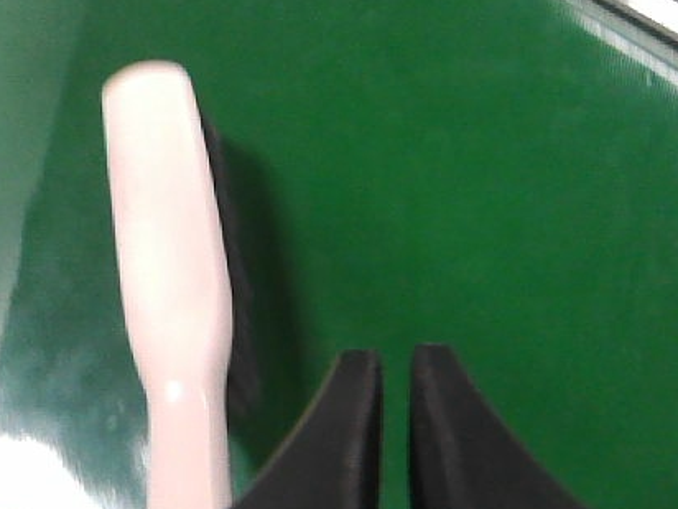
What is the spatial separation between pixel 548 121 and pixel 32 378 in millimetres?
248

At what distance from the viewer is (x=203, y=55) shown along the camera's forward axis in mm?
418

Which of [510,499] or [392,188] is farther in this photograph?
[392,188]

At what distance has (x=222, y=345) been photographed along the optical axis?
0.895 feet

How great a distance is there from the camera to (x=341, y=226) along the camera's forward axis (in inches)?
14.05

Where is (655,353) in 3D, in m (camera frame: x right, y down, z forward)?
(0.122, 0.038, 0.310)

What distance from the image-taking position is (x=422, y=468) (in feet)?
0.382

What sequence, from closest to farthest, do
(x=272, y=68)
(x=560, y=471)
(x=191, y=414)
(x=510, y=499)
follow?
(x=510, y=499)
(x=191, y=414)
(x=560, y=471)
(x=272, y=68)

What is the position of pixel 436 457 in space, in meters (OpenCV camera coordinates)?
(0.012, 0.024, 0.099)

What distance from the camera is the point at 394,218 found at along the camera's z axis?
35.6cm

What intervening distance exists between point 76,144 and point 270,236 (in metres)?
0.113

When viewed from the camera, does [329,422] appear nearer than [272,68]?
Yes

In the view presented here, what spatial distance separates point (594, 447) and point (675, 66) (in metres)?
0.191

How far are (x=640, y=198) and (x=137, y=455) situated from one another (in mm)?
230

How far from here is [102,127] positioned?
401 millimetres

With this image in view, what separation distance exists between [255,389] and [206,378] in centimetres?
6.3

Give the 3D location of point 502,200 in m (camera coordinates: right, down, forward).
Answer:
(0.072, -0.024, 0.353)

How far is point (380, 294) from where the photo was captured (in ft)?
1.112

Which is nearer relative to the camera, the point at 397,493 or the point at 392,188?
the point at 397,493

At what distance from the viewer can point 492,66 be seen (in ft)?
1.283

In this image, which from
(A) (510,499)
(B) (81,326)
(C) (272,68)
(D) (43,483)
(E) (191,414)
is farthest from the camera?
(C) (272,68)

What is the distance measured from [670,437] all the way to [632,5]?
221 millimetres

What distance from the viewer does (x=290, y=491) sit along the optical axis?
3.19 inches
